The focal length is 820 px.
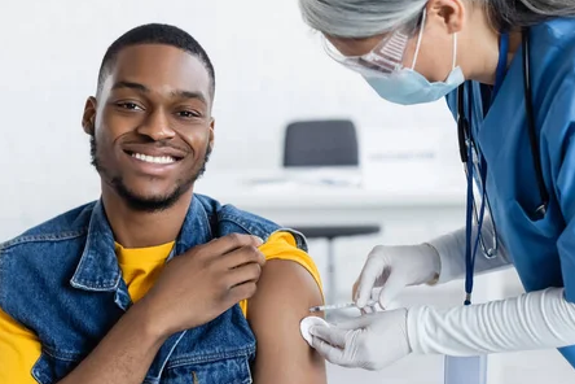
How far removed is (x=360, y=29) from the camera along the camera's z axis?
3.60 ft

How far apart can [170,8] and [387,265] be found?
2.58m

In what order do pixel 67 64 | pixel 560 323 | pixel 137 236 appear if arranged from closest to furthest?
pixel 560 323 → pixel 137 236 → pixel 67 64

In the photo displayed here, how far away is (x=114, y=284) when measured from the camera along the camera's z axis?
123 cm

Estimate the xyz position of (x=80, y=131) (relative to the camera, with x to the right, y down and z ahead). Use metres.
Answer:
(-0.95, -0.28, 3.81)

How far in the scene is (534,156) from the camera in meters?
1.12

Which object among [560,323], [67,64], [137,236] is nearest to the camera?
[560,323]

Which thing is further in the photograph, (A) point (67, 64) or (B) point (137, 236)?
(A) point (67, 64)

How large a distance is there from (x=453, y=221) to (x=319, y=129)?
1.03 m

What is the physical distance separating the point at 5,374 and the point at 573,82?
2.86 ft

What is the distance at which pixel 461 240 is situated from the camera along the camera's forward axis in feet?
4.89

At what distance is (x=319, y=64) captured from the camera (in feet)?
12.4

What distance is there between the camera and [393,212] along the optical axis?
2500 millimetres

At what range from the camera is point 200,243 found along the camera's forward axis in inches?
51.9

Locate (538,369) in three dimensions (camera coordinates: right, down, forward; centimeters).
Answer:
(91, 64, 297)

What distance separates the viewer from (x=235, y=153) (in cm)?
385

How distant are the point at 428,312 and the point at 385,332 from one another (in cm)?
7

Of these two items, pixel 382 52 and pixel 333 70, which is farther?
pixel 333 70

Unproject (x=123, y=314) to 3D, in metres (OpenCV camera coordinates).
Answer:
(-0.24, 0.18, 1.19)

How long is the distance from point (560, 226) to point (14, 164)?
3162 millimetres

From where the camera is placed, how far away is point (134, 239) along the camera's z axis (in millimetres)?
1325

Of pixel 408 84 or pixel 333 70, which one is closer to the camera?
pixel 408 84

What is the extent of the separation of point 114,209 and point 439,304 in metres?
2.67
